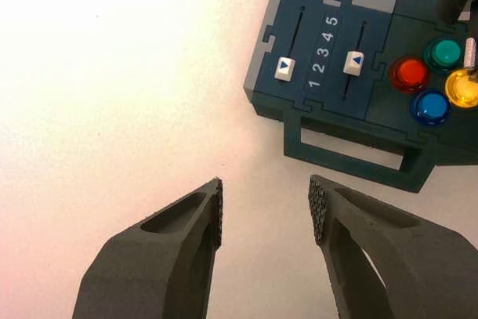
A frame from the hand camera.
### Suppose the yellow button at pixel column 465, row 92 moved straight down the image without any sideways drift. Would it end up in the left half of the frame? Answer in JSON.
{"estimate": "no"}

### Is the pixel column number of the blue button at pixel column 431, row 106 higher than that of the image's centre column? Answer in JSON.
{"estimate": "yes"}

